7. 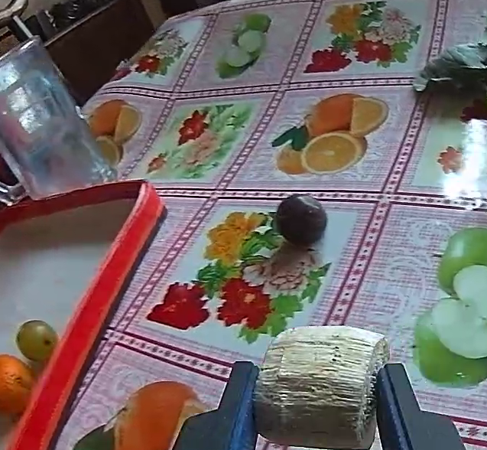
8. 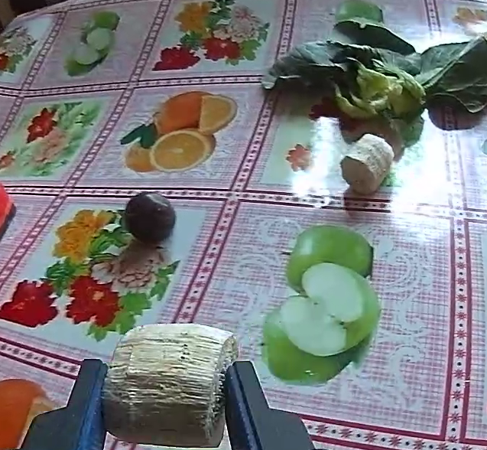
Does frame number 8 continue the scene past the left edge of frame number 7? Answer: No
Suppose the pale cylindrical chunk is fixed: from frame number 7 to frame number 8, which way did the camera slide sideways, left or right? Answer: Right
